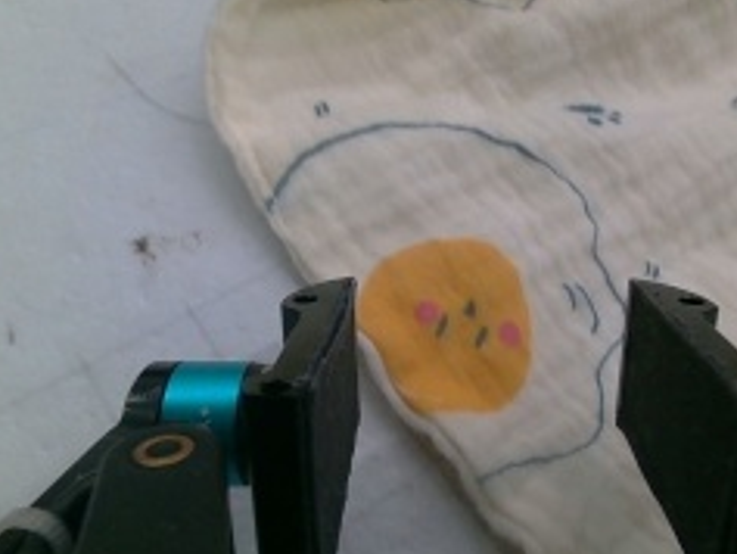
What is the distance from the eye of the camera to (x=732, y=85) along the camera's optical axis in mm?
177

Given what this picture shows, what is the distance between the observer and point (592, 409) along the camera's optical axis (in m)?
0.121

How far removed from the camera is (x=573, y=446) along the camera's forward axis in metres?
0.117

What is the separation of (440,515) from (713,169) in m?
0.110

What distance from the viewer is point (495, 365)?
125mm

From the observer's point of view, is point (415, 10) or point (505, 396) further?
point (415, 10)

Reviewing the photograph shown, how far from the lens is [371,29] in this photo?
0.167 metres

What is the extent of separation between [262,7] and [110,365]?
9.2cm

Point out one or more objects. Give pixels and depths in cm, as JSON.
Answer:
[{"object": "cloth", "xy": [635, 147], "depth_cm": 16.1}]

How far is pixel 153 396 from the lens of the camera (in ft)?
0.254

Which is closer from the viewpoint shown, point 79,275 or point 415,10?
point 79,275

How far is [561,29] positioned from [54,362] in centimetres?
13.8

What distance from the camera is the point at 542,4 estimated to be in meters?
0.174

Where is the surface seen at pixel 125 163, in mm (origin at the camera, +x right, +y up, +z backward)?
(-50, 23, -145)

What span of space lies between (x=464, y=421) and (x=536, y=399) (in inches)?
0.57

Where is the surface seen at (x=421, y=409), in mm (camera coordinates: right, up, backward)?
(10, -24, -119)

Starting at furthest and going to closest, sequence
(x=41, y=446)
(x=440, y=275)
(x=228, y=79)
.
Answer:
(x=228, y=79) > (x=440, y=275) > (x=41, y=446)

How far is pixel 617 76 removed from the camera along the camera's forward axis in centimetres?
17.3
